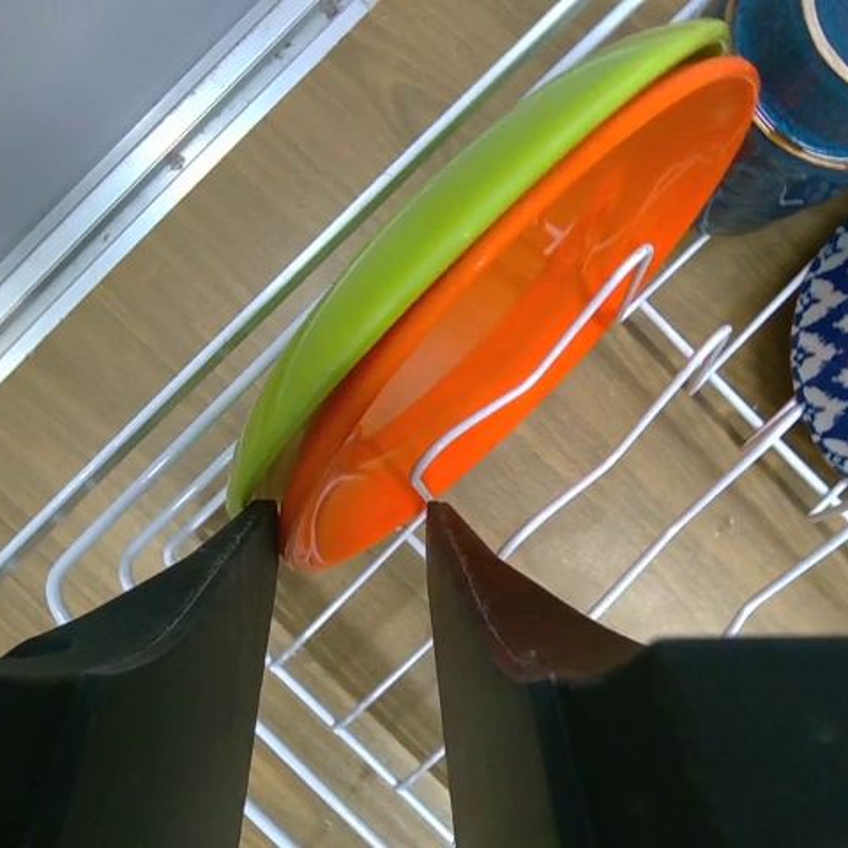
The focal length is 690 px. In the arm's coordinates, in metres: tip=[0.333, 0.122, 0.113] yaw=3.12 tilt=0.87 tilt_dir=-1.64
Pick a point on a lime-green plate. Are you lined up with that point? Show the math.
Lime-green plate: at (414, 248)
Spot straight below the gripper: (349, 503)
Error right in the picture ≈ 0.008 m
Error up in the picture ≈ 0.046 m
Picture right, in the arm's axes = (cos(yaw), sin(yaw)) = (cos(3.12), sin(3.12)) = (-1.000, 0.022)
Picture up, in the arm's axes = (-sin(yaw), cos(yaw)) = (-0.022, -1.000)
Move = error right × picture right + error up × picture up = 0.008 × (-1.000, 0.022) + 0.046 × (-0.022, -1.000) = (-0.009, -0.046) m
Goal = tip + move = (0.333, 0.122) + (-0.009, -0.046) = (0.324, 0.076) m
Length of the move = √((-0.009)² + (-0.046)²) = 0.047 m
Lined up (within 0.02 m)? 0.047 ≥ 0.02, so no
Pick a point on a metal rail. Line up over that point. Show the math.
Metal rail: at (78, 267)
Spot straight below the gripper: (349, 503)
Error right in the picture ≈ -0.103 m
Error up in the picture ≈ 0.082 m
Picture right, in the arm's axes = (cos(yaw), sin(yaw)) = (cos(3.12), sin(3.12)) = (-1.000, 0.022)
Picture up, in the arm's axes = (-sin(yaw), cos(yaw)) = (-0.022, -1.000)
Move = error right × picture right + error up × picture up = -0.103 × (-1.000, 0.022) + 0.082 × (-0.022, -1.000) = (0.101, -0.084) m
Goal = tip + move = (0.333, 0.122) + (0.101, -0.084) = (0.434, 0.038) m
Length of the move = √(0.101² + (-0.084)²) = 0.131 m
Lined up before moving (within 0.02 m)? 0.131 ≥ 0.02, so no
